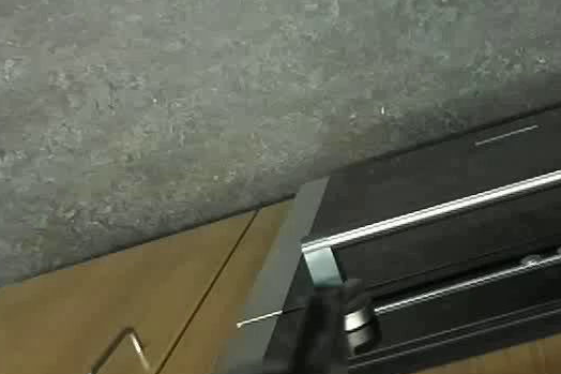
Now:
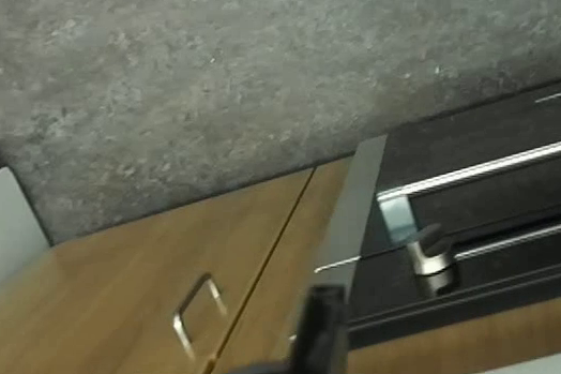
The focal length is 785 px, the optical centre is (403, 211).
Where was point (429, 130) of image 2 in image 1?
[370, 172]
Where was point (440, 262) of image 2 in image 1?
[360, 317]
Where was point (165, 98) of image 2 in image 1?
[106, 138]
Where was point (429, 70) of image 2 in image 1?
[375, 110]
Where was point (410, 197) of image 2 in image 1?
[335, 248]
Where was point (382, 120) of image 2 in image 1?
[328, 161]
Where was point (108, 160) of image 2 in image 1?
[48, 202]
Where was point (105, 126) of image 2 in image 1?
[45, 168]
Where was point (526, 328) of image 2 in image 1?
out of view
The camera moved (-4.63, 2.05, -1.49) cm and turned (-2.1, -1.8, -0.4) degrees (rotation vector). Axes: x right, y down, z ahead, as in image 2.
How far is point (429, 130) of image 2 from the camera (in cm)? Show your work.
Match in image 1: (370, 172)
Lens distortion: small
Corrected for the turn = (370, 172) rotated by (2.1, 1.8, 0.4) degrees = (395, 143)
Shift in x = 395 − 429 = -34 px
Pixels from centre = 395 − 403 = -8 px
Depth = (focal length × move right − pixels from centre × move ahead) / shift = (785 × (-4.63) − (-8) × (-1.49)) / (-34) = (-3634.55 − 11.92) / (-34) = -3646.47 / (-34) = 107.2 cm
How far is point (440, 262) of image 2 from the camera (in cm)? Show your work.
Match in image 1: (360, 317)
Lens distortion: small
Corrected for the turn = (360, 317) rotated by (2.1, 1.8, 0.4) degrees = (384, 288)
Shift in x = 384 − 440 = -56 px
Pixels from centre = 384 − 403 = -19 px
Depth = (focal length × move right − pixels from centre × move ahead) / shift = (785 × (-4.63) − (-19) × (-1.49)) / (-56) = (-3634.55 − 28.31) / (-56) = -3662.86 / (-56) = 65.4 cm
